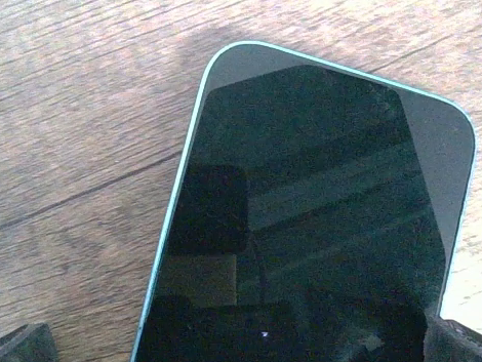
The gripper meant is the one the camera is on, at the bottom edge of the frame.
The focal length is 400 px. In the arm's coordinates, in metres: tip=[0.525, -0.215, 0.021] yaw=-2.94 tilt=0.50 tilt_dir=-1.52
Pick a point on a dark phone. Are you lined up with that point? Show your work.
Dark phone: at (315, 238)
Going straight down, the gripper lands at: (239, 344)
Gap right in the image ≈ 0.020 m
Gap up in the image ≈ 0.026 m
Image right, in the arm's axes = (cos(yaw), sin(yaw)) = (cos(-2.94), sin(-2.94)) = (-0.980, -0.200)
Image up, in the arm's axes = (-sin(yaw), cos(yaw)) = (0.200, -0.980)
Move = gap right × image right + gap up × image up = 0.020 × (-0.980, -0.200) + 0.026 × (0.200, -0.980) = (-0.014, -0.029) m
Goal = tip + move = (0.525, -0.215) + (-0.014, -0.029) = (0.511, -0.244) m
Length of the move = √((-0.014)² + (-0.029)²) = 0.032 m
Lined up (within 0.02 m)? 0.032 ≥ 0.02, so no
